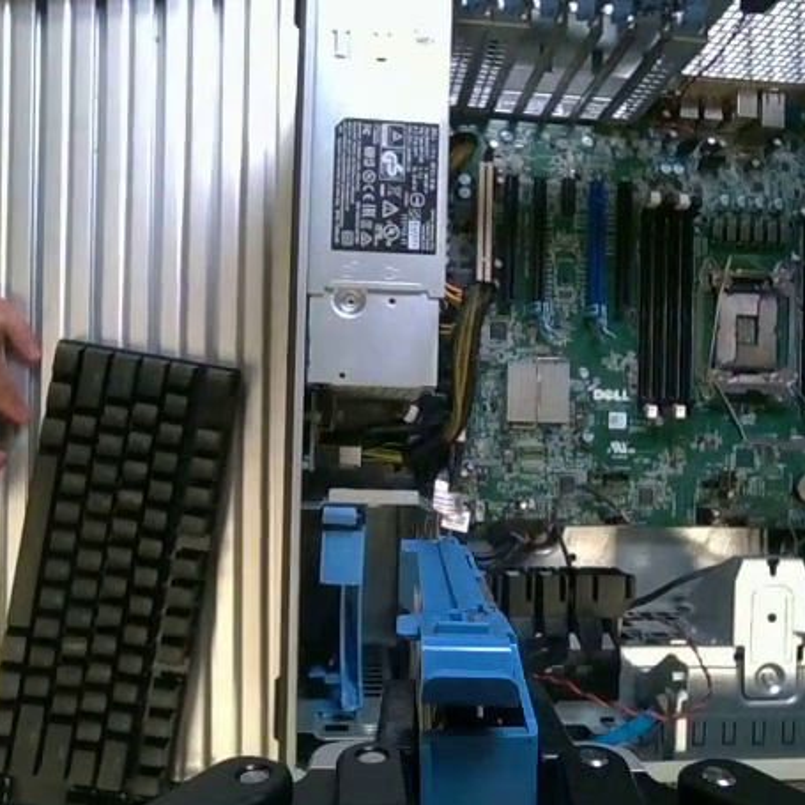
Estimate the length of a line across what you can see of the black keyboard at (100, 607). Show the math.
Actual span ~ 12.0 cm
Edge pixels: (14, 592), (196, 625)
Apparent span = sqrt((196 - 14)**2 + (625 - 592)**2) = 185 px
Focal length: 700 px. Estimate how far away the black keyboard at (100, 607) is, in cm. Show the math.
Depth = focal length * actual span / apparent span = 700 * 12.0 / 185 = 45.4 cm
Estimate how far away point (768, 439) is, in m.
0.505
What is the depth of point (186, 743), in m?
0.478
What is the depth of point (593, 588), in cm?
42.1
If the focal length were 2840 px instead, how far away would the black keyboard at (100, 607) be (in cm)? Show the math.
Depth = focal length * actual span / apparent span = 2840 * 12.0 / 185 = 184.2 cm
